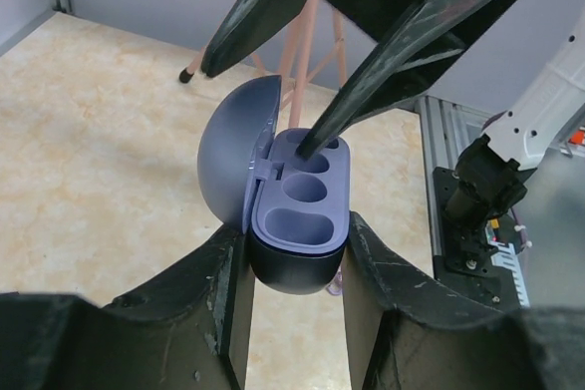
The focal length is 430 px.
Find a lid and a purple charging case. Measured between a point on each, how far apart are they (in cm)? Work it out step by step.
Lid: pixel (237, 137), depth ≈ 11.4 cm
Purple charging case: pixel (275, 194), depth ≈ 12.1 cm
Offset across the image ≈ 1.8 cm
Depth offset = 12.1 - 11.4 = 0.7 cm
Total distance = √(offset across the image² + depth offset²) = √(1.8² + 0.7²) = 1.9 cm
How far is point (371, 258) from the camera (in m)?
0.100
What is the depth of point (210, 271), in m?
0.090
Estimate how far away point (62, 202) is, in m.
0.519
